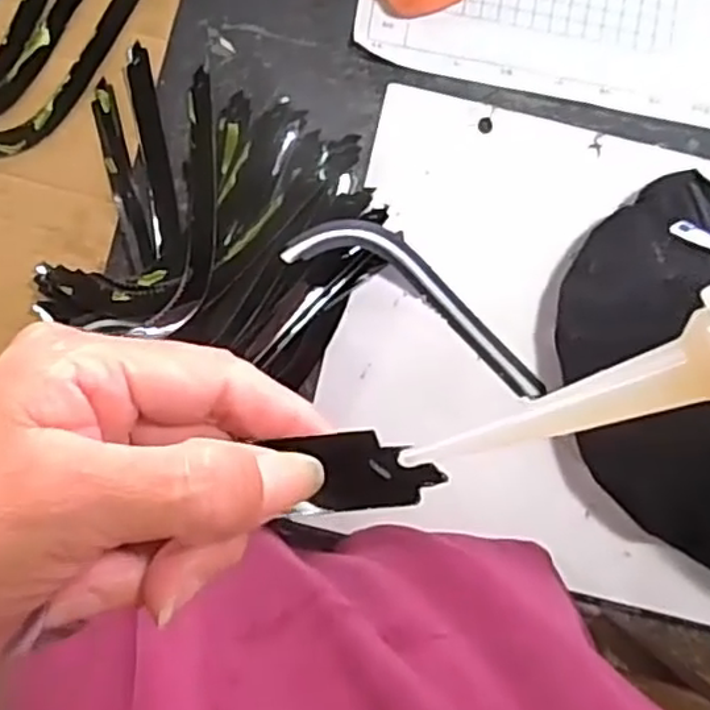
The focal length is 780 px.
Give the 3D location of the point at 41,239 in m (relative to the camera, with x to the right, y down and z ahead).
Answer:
(-0.225, -0.084, 0.522)

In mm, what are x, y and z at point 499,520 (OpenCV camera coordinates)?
(94, 112, 597)

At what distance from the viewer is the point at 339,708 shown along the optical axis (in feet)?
1.043

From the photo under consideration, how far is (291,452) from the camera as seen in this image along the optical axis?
0.189 meters

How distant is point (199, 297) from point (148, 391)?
0.352 meters

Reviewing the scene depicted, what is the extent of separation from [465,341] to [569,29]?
251 millimetres

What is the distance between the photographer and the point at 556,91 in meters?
0.595

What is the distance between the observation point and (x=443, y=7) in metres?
0.568

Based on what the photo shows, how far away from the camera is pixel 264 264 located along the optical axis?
0.522 m

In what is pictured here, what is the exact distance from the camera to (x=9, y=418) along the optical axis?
0.160 meters

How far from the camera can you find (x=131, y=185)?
53.7cm

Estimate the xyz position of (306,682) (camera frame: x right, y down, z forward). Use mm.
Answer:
(-24, 131, 338)

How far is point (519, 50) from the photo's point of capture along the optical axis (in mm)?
590

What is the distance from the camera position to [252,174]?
1.758ft
